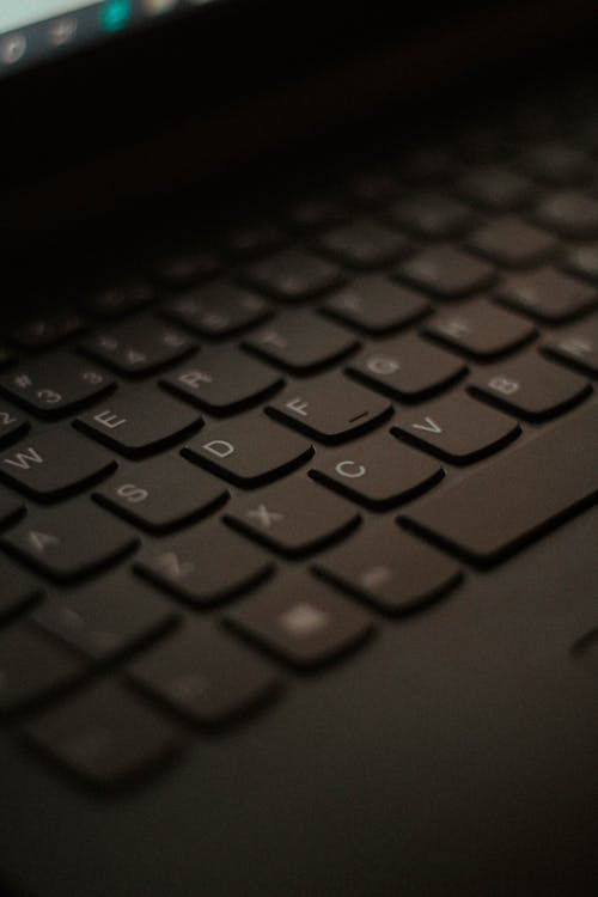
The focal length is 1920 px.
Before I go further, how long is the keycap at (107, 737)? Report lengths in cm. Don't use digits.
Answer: Two centimetres
